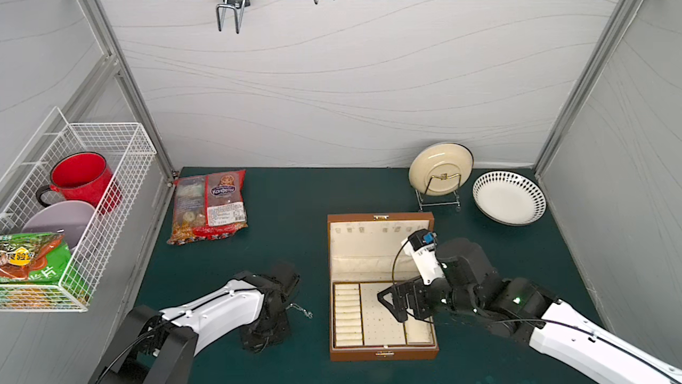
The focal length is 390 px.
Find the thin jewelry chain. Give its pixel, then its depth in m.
(310, 315), 0.930 m
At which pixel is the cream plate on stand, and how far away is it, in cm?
(439, 169), 103.0 cm
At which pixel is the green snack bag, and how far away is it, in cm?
(38, 258), 54.2 cm
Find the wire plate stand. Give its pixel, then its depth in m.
(455, 204), 1.121 m
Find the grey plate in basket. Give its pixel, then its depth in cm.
(75, 215), 63.9 cm
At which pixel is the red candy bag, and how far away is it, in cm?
(208, 206), 108.1 cm
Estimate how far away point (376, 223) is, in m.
0.848
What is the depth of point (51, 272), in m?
0.559
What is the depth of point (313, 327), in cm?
93.0
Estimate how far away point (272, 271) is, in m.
0.753
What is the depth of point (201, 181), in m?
1.139
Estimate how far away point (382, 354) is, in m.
0.816
